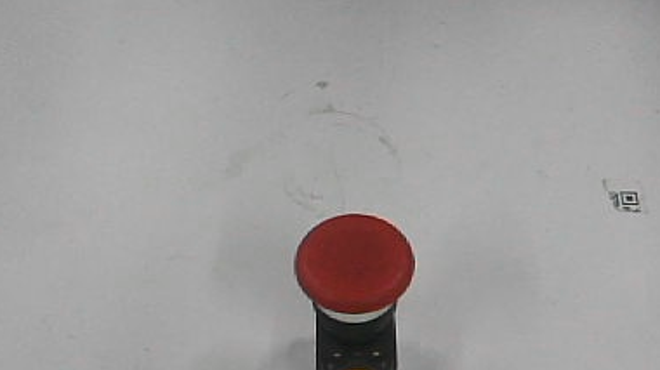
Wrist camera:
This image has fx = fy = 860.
Q1. Quick one: is the red button at (355, 263) under 2 centimetres wide?
A1. No.

